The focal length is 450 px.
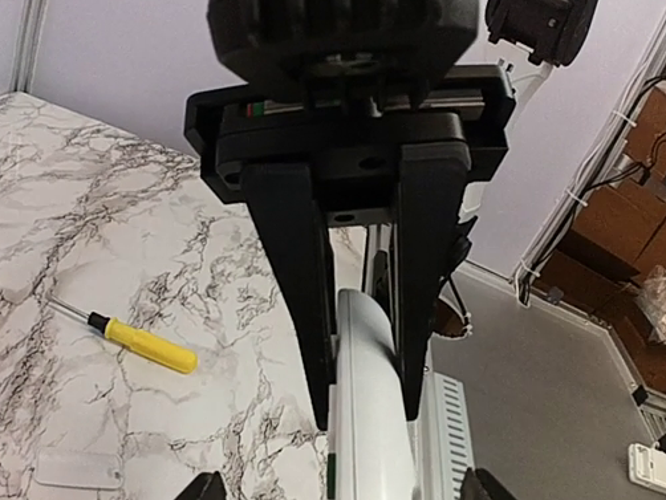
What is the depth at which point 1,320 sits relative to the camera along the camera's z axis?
0.993 feet

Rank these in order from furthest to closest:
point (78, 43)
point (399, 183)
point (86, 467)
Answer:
point (78, 43)
point (86, 467)
point (399, 183)

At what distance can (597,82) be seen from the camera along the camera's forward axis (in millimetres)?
599

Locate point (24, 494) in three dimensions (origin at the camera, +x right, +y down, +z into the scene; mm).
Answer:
(-195, 151, 206)

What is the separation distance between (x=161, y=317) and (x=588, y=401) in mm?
566

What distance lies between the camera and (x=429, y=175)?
116mm

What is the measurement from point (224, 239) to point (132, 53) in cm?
40.4

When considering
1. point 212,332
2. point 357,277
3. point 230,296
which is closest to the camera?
point 212,332

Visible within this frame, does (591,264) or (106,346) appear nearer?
(106,346)

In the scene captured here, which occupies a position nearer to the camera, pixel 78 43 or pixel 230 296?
pixel 230 296

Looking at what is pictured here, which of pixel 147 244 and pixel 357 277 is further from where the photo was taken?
pixel 357 277

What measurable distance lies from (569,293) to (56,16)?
226.2 cm

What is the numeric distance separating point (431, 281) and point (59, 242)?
0.427 meters

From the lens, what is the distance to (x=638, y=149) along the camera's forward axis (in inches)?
25.10

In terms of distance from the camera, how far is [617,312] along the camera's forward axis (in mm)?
1821

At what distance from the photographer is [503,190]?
703 mm

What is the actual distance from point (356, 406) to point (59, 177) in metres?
0.554

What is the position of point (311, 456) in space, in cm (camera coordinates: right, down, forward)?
(-1.8, 16.3, 32.8)

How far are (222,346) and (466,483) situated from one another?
0.332 m

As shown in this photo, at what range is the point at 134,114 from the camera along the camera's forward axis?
713 mm

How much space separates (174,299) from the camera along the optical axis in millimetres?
418

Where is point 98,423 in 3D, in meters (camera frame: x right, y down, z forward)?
(-0.168, 0.123, 0.275)

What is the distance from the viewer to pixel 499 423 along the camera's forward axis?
1.450 feet
